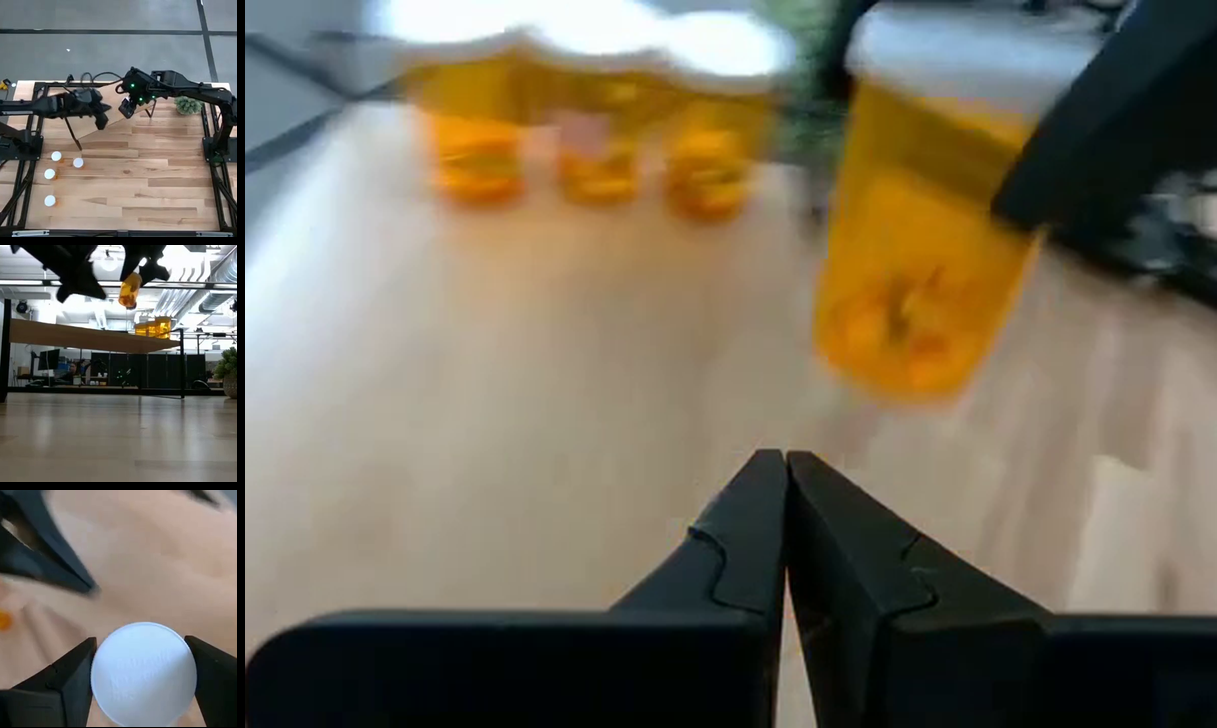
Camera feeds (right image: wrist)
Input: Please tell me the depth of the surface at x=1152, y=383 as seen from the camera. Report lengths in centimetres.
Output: 45.9 cm.
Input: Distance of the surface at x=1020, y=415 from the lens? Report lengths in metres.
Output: 0.424 m.
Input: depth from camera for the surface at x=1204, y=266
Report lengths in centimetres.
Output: 50.9 cm.
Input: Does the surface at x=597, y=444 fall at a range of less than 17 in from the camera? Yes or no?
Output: Yes.
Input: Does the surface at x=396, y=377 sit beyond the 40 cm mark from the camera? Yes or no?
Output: No.
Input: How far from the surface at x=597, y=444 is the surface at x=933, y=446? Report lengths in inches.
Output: 10.2 in.
